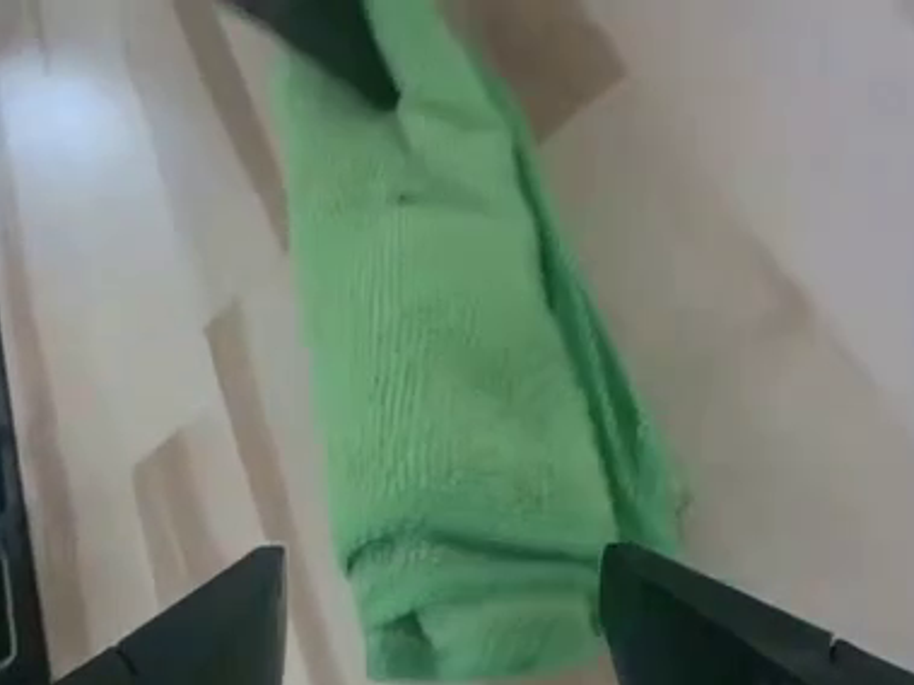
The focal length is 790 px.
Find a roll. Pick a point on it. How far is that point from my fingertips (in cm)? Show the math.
Where the fingertips would meet: at (441, 572), depth ≈ 10.9 cm
Roll: at (452, 411), depth ≈ 14.4 cm
Ahead = object depth − fingertip depth = 14.4 − 10.9 = 3.5 cm
Right of the fingertips ≈ 0.5 cm
Down from the fingertips ≈ -2.3 cm
Total distance = √(ahead² + right² + down²) = √(3.5² + 0.5² + (-2.3)²) = 4.2 cm
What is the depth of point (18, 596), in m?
0.255
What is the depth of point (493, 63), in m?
0.200
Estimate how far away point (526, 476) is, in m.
0.142
